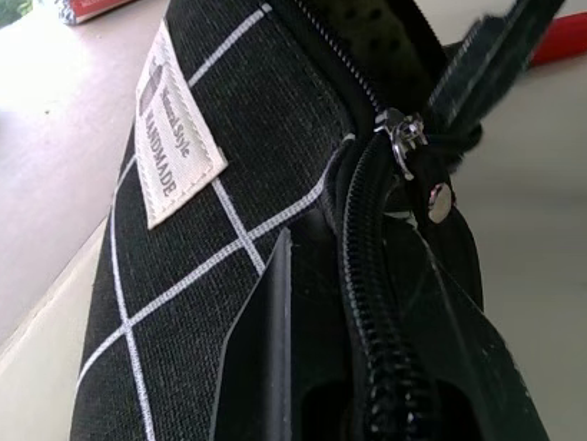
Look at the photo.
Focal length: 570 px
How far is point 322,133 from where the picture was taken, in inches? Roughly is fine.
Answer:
4 inches
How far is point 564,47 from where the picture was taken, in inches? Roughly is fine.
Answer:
9 inches
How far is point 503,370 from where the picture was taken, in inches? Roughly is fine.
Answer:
3 inches
